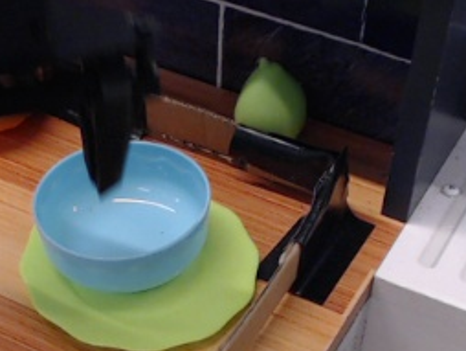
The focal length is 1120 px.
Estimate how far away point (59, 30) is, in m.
0.389
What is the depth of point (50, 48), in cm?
37.6
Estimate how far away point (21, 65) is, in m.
0.377
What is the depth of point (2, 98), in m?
0.395
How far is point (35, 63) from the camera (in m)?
0.377
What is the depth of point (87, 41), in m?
0.384
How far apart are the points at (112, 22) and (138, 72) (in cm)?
2.1
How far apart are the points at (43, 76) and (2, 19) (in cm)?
4.2
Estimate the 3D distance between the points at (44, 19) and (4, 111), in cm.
4.5
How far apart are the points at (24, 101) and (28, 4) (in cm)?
4.6
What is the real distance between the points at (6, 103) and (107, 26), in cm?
4.5
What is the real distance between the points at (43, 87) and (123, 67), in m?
0.030
